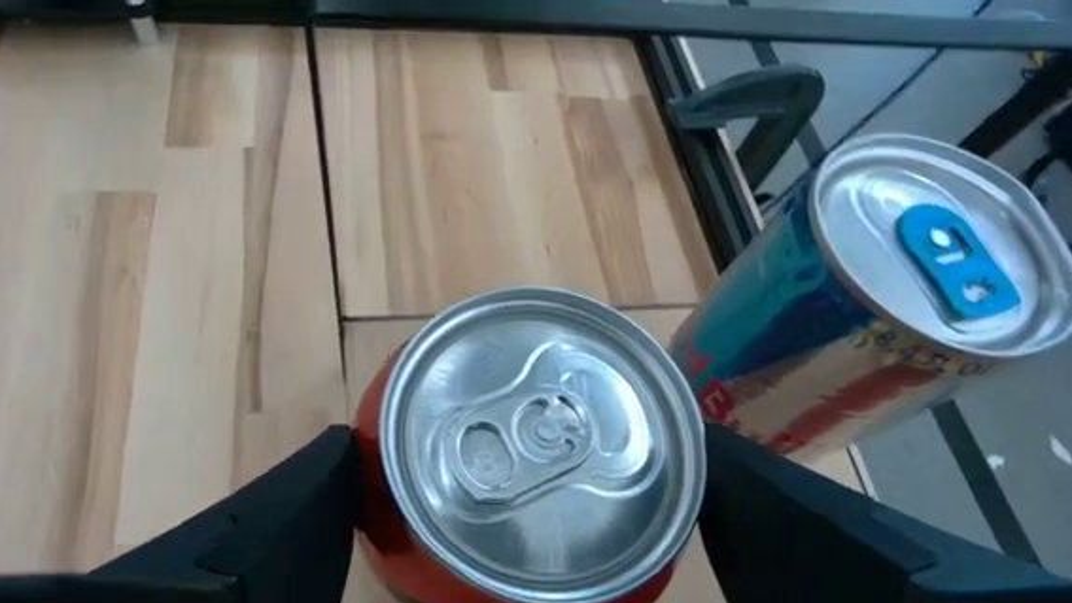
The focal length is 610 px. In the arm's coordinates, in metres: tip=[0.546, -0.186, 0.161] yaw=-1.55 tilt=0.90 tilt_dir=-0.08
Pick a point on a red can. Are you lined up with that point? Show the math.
Red can: pixel (526, 464)
Spot straight below the gripper: (533, 447)
Error right in the image ≈ -0.003 m
Error up in the image ≈ -0.008 m
Image right, in the arm's axes = (cos(yaw), sin(yaw)) = (cos(-1.55), sin(-1.55)) = (0.021, -1.000)
Image up, in the arm's axes = (-sin(yaw), cos(yaw)) = (1.000, 0.021)
Move = error right × image right + error up × image up = -0.003 × (0.021, -1.000) + (-0.008) × (1.000, 0.021) = (-0.008, 0.003) m
New position = tip + move = (0.546, -0.186) + (-0.008, 0.003) = (0.538, -0.183) m
Distance to move = √((-0.008)² + 0.003²) = 0.009 m
Lined up (within 0.02 m)? 0.009 < 0.02, so yes
